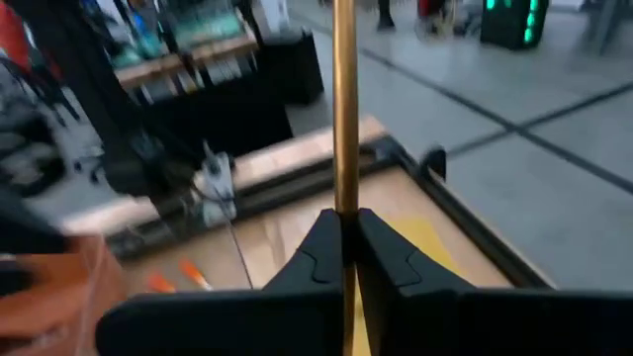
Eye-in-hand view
Input: Estimate the real-world distance between the thin tan wooden utensil located at x=344, y=99 and the spot at pixel x=454, y=257. Report lengths in cm. Just the number.
Output: 34.4
Input: distance camera the spot at pixel x=97, y=253
Report lengths in cm. Just the number.
Output: 44.1
Input: Is the spot at pixel x=327, y=286 further away from the camera than the thin tan wooden utensil located at x=344, y=99? Answer yes or no.
Output: No.
